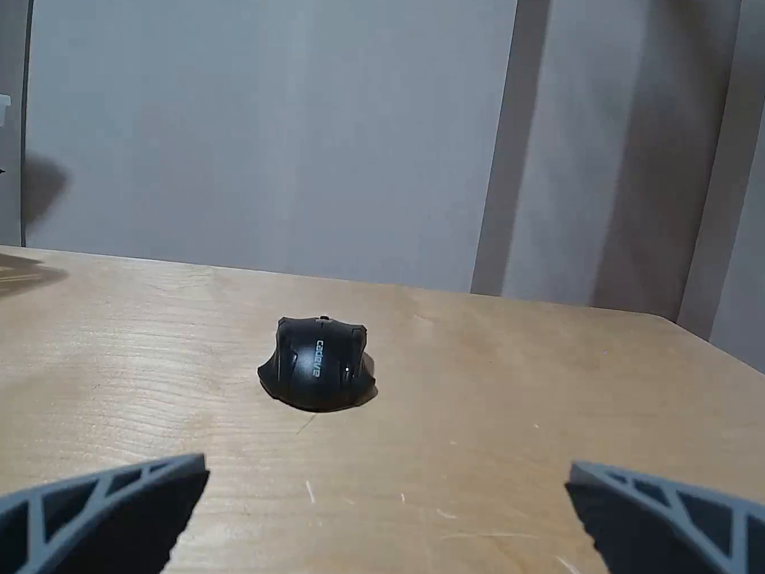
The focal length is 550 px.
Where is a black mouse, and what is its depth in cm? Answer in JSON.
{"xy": [317, 370], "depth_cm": 32.8}
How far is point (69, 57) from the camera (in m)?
1.42
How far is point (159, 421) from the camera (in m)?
0.29
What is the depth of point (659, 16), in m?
1.58
